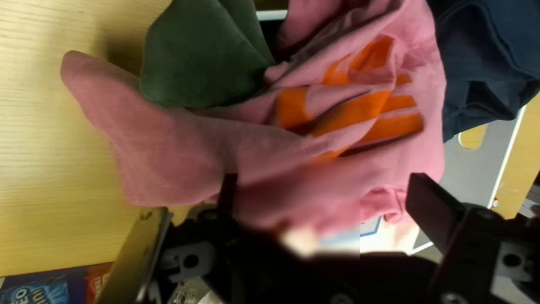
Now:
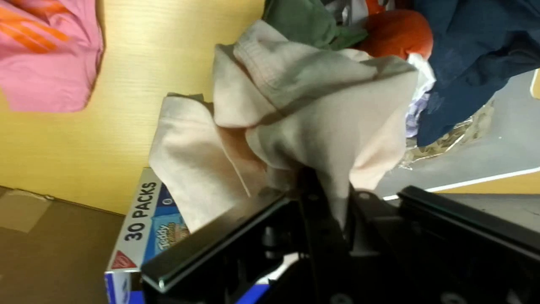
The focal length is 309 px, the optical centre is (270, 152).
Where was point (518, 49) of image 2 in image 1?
[473, 103]
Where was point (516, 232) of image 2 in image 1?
on the gripper
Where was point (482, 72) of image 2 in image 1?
hidden
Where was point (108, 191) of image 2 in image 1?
out of view
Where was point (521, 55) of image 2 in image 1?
[474, 110]
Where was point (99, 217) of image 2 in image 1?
out of view
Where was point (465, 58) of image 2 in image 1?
hidden
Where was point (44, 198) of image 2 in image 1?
out of view
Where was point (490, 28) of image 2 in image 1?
[450, 79]
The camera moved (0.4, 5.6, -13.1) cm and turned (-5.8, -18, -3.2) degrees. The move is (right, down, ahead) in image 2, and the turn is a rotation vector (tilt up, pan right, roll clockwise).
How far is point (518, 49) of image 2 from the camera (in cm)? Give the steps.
Same point in image 1: (473, 103)
Lens distortion: small
With the camera's turn undone = (473, 103) rotated by (5.8, 18, 3.2) degrees = (669, 66)
Shift in x = 669 − 518 = 151 px
Pixels from centre = 669 − 270 = 399 px
Depth = (focal length × move right − pixels from centre × move ahead) / shift = (309 × 0.4 − 399 × (-13.1)) / 151 = (123.6 − (-5226.9)) / 151 = 5350.5 / 151 = 35.4 cm
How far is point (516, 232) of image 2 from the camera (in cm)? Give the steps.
Same point in image 1: it moves with the camera, so can't triangulate
Depth by eye ≈ 9.8 cm
